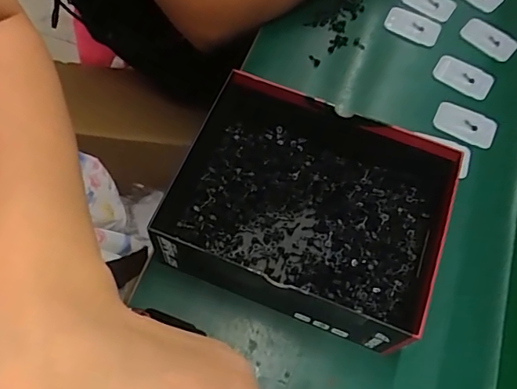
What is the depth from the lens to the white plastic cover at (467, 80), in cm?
61.8
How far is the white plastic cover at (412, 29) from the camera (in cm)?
65.2
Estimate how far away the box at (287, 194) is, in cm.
47.7
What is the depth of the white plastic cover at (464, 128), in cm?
58.3
